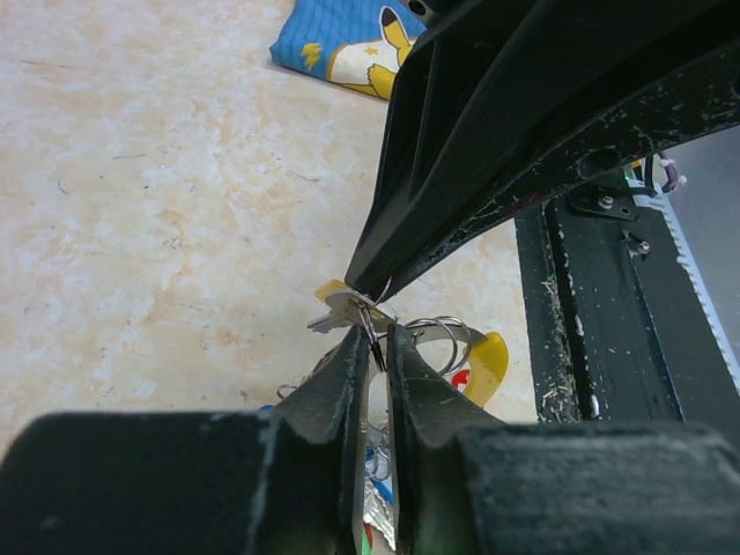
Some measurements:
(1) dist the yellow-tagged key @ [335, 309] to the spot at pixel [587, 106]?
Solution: Around 98 millimeters
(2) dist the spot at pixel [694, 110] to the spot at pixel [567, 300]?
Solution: Around 293 millimeters
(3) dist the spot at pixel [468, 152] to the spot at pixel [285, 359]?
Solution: Around 211 millimeters
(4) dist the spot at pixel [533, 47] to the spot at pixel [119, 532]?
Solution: Around 101 millimeters
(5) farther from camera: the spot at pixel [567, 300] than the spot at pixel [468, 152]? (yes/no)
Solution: Yes
